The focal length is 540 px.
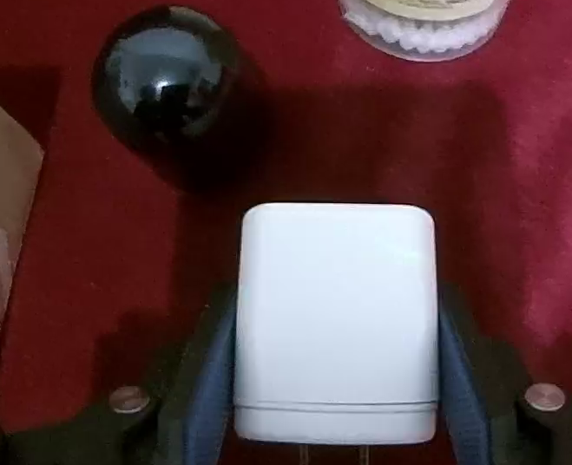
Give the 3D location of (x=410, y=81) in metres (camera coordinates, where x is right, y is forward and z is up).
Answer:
(0.035, 0.144, 0.042)

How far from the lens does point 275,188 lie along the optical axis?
0.460ft

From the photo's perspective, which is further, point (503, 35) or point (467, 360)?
point (503, 35)

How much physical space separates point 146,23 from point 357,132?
6.3cm

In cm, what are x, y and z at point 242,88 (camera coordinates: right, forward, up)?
(-1.0, 12.0, 3.3)

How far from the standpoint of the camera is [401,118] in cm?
14.1

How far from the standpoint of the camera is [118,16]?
0.161m

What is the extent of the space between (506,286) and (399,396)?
4.7 centimetres

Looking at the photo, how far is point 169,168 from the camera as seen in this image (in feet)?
0.431

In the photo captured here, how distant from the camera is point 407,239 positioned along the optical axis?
0.352ft

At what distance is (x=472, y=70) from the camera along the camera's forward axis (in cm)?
14.2

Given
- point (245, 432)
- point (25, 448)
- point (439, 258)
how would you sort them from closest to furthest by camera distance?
point (25, 448), point (245, 432), point (439, 258)

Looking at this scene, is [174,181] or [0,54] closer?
[174,181]

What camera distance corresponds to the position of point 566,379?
4.68 inches

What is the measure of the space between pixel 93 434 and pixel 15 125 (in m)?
0.095

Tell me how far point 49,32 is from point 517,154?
0.156m

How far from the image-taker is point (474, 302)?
0.127 meters

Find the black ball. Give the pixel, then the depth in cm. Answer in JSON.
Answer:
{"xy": [167, 93], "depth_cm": 11.2}

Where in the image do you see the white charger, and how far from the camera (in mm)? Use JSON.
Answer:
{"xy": [336, 325], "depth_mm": 104}
